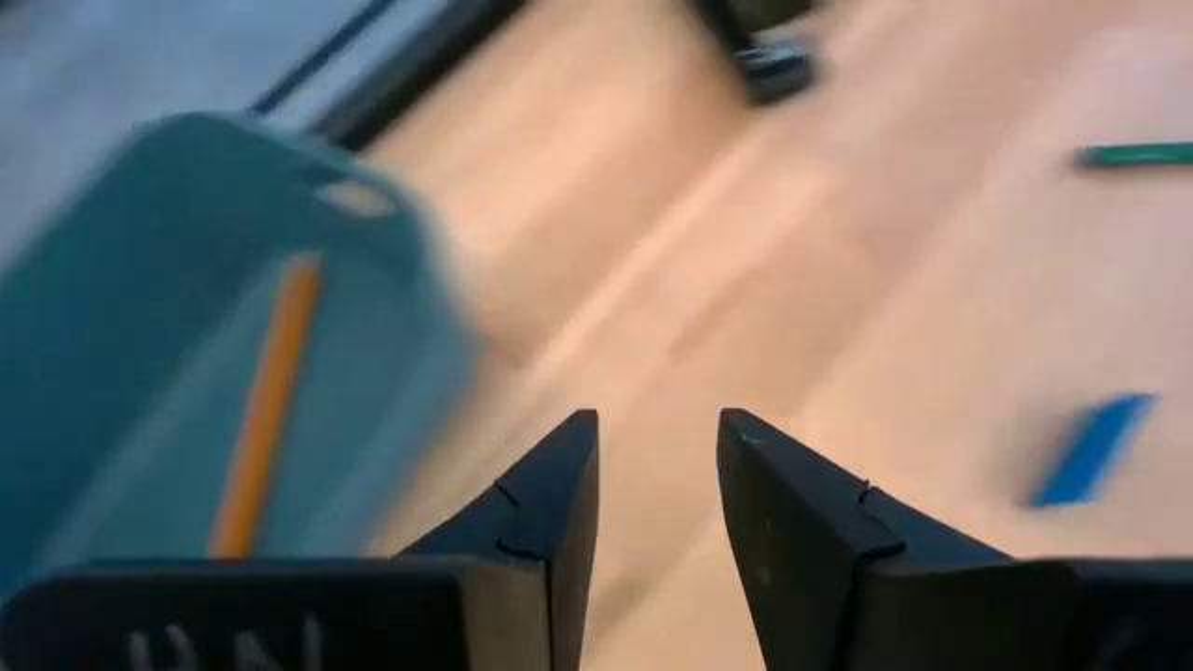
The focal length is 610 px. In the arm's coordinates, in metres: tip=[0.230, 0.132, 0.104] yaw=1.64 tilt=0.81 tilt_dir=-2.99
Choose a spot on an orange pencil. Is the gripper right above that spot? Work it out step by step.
Orange pencil: at (246, 487)
Going straight down, the gripper lands at: (662, 539)
Offset right in the picture ≈ -0.164 m
Offset up in the picture ≈ 0.021 m
Picture right, in the arm's axes = (cos(yaw), sin(yaw)) = (cos(1.64), sin(1.64)) = (-0.069, 0.998)
Picture up, in the arm's axes = (-sin(yaw), cos(yaw)) = (-0.998, -0.069)
Move = offset right × picture right + offset up × picture up = -0.164 × (-0.069, 0.998) + 0.021 × (-0.998, -0.069) = (-0.010, -0.165) m
Target = tip + move = (0.230, 0.132) + (-0.010, -0.165) = (0.220, -0.033) m
Distance to move = √((-0.010)² + (-0.165)²) = 0.165 m
Lined up (within 0.02 m)? 0.165 ≥ 0.02, so no
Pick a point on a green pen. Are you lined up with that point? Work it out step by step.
Green pen: at (1152, 151)
Going straight down, the gripper lands at: (662, 539)
Offset right in the picture ≈ 0.205 m
Offset up in the picture ≈ 0.144 m
Picture right, in the arm's axes = (cos(yaw), sin(yaw)) = (cos(1.64), sin(1.64)) = (-0.069, 0.998)
Picture up, in the arm's axes = (-sin(yaw), cos(yaw)) = (-0.998, -0.069)
Move = offset right × picture right + offset up × picture up = 0.205 × (-0.069, 0.998) + 0.144 × (-0.998, -0.069) = (-0.158, 0.195) m
Target = tip + move = (0.230, 0.132) + (-0.158, 0.195) = (0.072, 0.327) m
Distance to move = √((-0.158)² + 0.195²) = 0.251 m
Lined up (within 0.02 m)? 0.251 ≥ 0.02, so no
